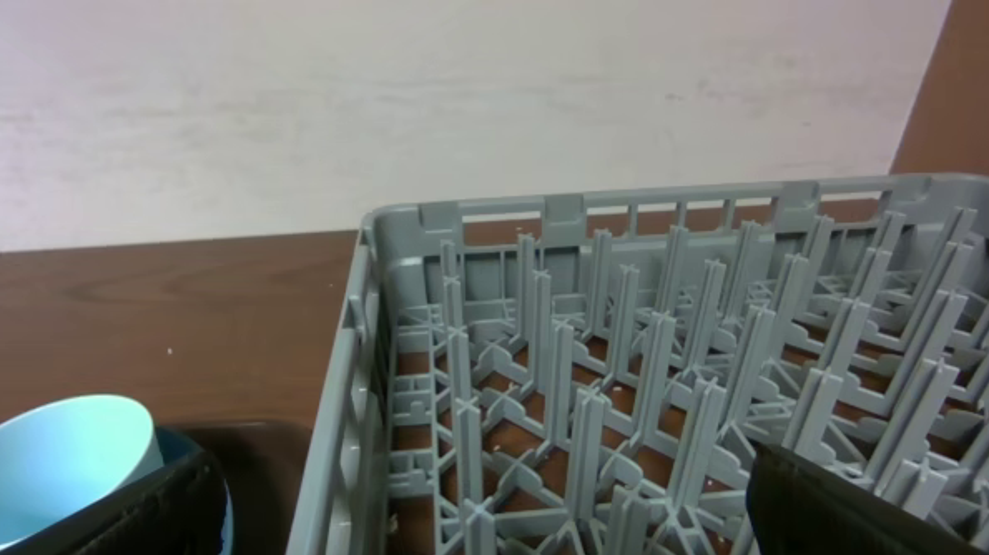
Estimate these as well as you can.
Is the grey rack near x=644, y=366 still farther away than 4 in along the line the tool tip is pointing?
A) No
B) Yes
B
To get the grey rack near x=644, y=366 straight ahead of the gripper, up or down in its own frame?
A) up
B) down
B
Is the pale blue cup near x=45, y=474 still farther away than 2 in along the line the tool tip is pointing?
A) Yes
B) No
A
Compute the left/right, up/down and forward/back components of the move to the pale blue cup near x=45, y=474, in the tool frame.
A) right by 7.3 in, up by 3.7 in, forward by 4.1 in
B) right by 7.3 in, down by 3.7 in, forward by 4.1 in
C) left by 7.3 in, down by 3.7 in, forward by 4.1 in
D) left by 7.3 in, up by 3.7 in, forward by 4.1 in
C
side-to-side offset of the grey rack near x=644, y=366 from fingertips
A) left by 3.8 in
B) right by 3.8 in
B
